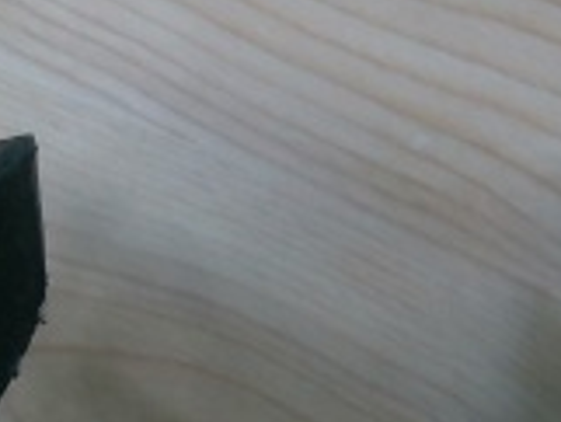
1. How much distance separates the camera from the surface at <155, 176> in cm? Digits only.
12.3
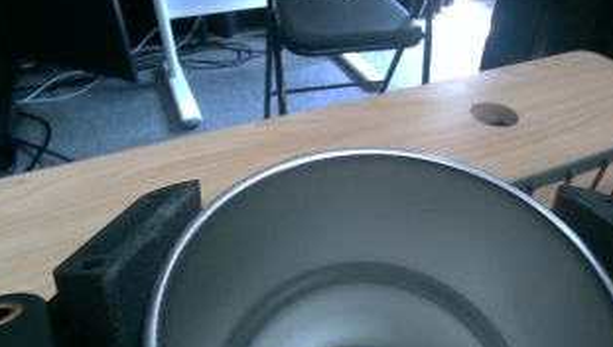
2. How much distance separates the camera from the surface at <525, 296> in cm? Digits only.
8.0
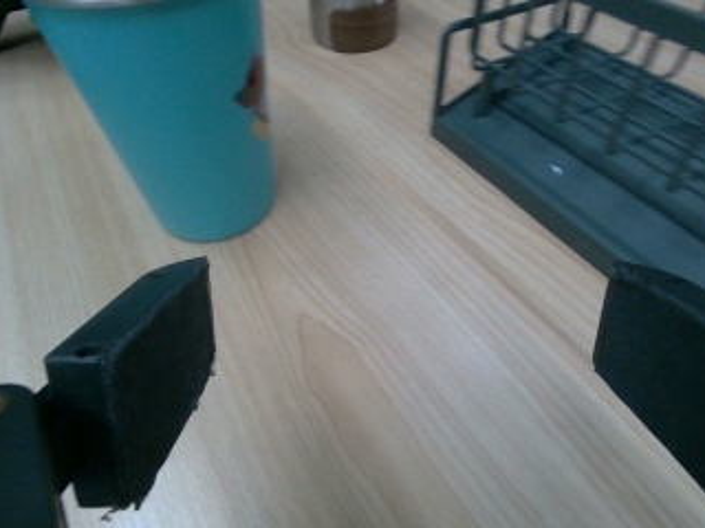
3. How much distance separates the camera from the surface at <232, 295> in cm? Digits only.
20.5
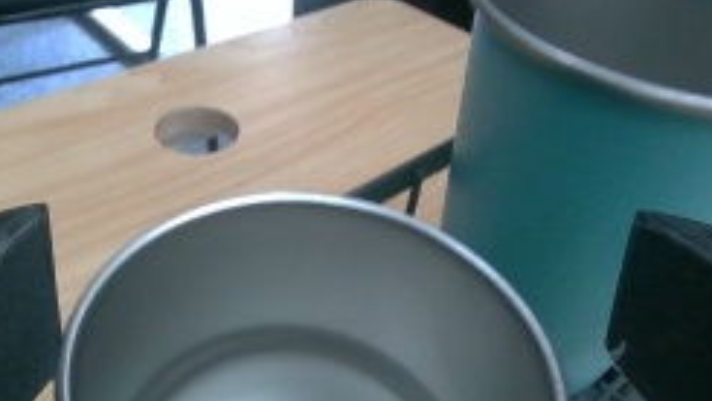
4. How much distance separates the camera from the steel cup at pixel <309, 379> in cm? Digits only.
13.6
